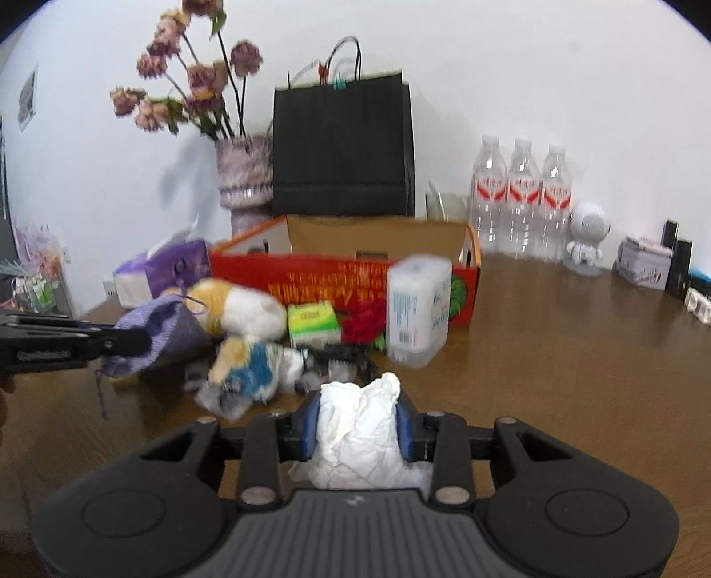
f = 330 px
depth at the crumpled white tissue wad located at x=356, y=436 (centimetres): 10.7
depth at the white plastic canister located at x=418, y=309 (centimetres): 26.2
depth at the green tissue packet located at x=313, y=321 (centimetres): 32.8
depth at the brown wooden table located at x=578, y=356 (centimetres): 28.5
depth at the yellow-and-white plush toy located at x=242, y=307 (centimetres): 30.9
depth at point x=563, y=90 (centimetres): 41.4
